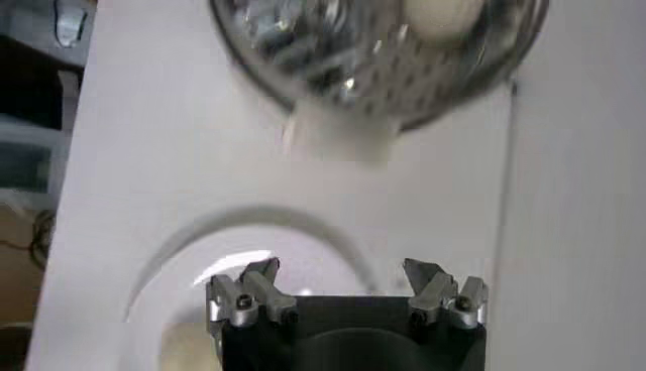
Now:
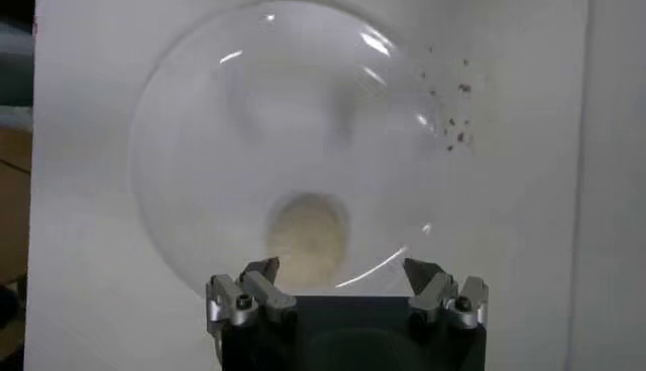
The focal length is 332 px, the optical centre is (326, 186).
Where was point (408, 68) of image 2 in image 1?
[361, 259]
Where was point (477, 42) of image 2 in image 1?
[418, 235]
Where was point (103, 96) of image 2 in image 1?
[110, 273]
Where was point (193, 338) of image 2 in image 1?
out of view
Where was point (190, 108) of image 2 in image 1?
[182, 288]
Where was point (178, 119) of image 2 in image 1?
[171, 297]
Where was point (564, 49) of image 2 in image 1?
[485, 241]
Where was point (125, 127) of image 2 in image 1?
[125, 299]
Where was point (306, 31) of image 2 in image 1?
[282, 229]
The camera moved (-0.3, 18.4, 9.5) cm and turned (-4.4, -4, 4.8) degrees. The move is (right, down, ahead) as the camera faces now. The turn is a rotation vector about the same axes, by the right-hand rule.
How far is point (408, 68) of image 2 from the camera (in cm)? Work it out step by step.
In image 1: (361, 259)
Lens distortion: small
Without the rotation = (361, 259) rotated by (4.4, 4, -4.8) degrees = (389, 229)
Shift in y = 229 − 68 = 161 px
Pixels from centre = 229 − 186 = 43 px
Depth = (focal length × move down − pixels from centre × move ahead) ÷ shift = (332 × 18.4 − 43 × 9.5) ÷ 161 = (6108.8 − 408.5) ÷ 161 = 5700.3 ÷ 161 = 35.4 cm
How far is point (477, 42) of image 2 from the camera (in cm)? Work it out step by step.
In image 1: (418, 235)
Lens distortion: small
Without the rotation = (418, 235) rotated by (4.4, 4, -4.8) degrees = (445, 201)
Shift in y = 201 − 42 = 159 px
Pixels from centre = 201 − 186 = 15 px
Depth = (focal length × move down − pixels from centre × move ahead) ÷ shift = (332 × 18.4 − 15 × 9.5) ÷ 159 = (6108.8 − 142.5) ÷ 159 = 5966.3 ÷ 159 = 37.5 cm
